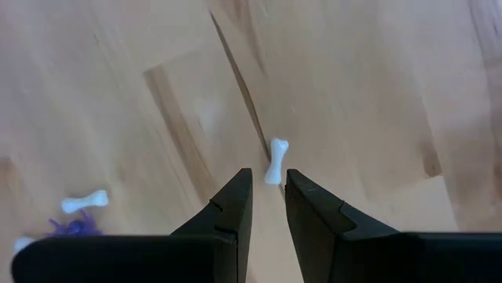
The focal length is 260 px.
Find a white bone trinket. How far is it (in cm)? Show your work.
Location: (276, 160)
Opposite edges: (272, 185), (280, 138)
Span in pixels = sqrt((280 - 272)**2 + (185 - 138)**2) = 48 px
Actual span ~ 2.6 cm
Distance from the camera = focal length * actual span / span in pixels = 260 * 2.6 / 48 = 14.1 cm
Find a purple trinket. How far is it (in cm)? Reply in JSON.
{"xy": [77, 227], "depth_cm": 14.2}
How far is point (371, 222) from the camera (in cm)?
6.4
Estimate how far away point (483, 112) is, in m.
0.134
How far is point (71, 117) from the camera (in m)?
0.134
